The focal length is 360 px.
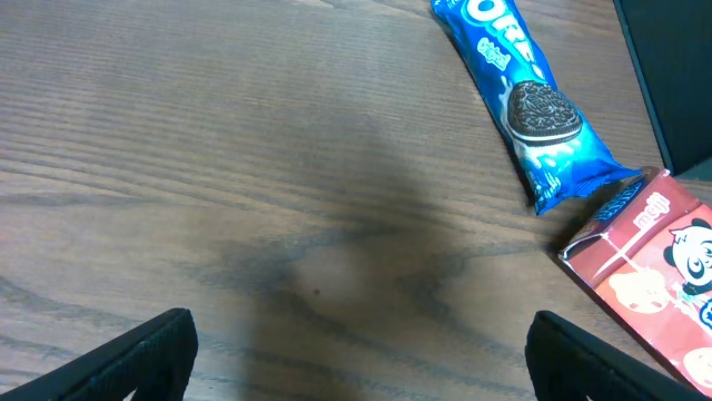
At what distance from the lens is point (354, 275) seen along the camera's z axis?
0.650ft

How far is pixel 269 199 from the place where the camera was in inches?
8.41

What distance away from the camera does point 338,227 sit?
20.9cm

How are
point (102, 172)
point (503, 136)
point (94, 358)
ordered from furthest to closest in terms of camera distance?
point (503, 136)
point (102, 172)
point (94, 358)

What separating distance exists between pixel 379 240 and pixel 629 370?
0.149 metres

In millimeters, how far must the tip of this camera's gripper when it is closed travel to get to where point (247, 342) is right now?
109

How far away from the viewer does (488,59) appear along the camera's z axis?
232mm

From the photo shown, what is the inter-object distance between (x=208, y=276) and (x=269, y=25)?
192mm

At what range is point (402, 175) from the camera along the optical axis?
22.5 cm

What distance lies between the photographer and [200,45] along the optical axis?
0.260 metres

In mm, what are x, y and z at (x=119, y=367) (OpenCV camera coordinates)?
(-45, 31, 68)

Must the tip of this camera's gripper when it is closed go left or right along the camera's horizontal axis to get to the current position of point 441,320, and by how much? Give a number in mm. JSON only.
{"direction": "right", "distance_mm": 45}

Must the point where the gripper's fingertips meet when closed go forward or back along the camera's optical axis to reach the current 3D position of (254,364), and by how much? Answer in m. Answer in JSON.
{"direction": "forward", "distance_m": 0.082}

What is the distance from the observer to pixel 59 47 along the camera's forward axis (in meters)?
0.252

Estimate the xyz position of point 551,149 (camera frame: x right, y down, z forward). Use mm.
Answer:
(107, -28, 200)

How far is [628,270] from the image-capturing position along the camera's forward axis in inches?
6.90

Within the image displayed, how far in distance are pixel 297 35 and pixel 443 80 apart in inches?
4.48

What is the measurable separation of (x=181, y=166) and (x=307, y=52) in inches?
4.73

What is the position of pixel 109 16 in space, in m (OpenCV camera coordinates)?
(-0.186, -0.138, 0.267)

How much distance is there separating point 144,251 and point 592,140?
25.3cm

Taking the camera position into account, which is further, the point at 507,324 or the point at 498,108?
the point at 498,108

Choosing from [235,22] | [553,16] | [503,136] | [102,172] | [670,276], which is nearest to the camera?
[670,276]

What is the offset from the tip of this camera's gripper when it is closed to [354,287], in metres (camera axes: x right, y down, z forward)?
(-0.001, 0.013, 0.100)

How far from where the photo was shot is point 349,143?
0.233m

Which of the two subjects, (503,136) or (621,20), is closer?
(503,136)

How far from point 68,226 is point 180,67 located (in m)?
0.125
